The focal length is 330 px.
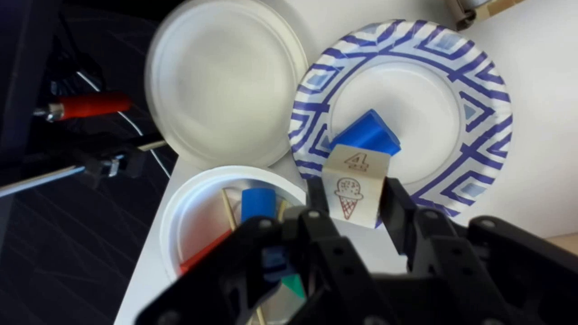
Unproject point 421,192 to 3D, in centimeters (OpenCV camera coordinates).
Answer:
(10.0, 2.2, 25.6)

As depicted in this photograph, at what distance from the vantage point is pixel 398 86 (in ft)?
0.814

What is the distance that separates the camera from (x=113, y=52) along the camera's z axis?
3.579ft

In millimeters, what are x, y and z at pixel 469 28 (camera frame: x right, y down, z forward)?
(124, -95, 231)

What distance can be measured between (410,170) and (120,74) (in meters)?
1.115

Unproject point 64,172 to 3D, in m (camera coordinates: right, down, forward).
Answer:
(-0.150, 0.005, 0.218)

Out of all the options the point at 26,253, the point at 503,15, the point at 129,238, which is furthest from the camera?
the point at 26,253

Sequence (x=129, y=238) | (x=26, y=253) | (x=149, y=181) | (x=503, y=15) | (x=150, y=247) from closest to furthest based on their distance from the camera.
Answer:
(x=503, y=15) < (x=150, y=247) < (x=149, y=181) < (x=129, y=238) < (x=26, y=253)

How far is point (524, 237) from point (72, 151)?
261 millimetres

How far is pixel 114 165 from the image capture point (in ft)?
0.783

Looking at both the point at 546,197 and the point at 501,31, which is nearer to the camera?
the point at 501,31

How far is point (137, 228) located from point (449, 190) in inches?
52.44

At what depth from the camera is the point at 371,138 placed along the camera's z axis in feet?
0.735

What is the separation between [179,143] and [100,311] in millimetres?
1613

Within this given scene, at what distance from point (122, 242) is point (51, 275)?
0.485m

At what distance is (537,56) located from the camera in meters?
0.226

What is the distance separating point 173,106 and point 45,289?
1784mm

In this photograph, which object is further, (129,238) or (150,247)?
(129,238)

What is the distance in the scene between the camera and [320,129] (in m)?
0.249

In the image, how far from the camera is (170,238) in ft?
0.890

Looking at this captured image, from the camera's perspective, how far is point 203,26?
0.851 ft

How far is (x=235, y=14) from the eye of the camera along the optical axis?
24.8cm

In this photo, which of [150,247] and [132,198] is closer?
[150,247]
